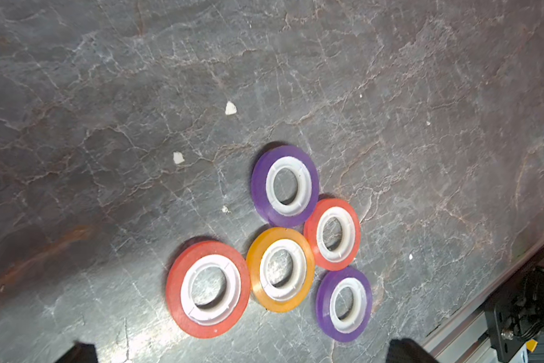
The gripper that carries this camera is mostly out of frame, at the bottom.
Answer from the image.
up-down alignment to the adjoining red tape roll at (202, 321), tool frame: down 6.7cm
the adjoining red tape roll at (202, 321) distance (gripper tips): 9.9cm
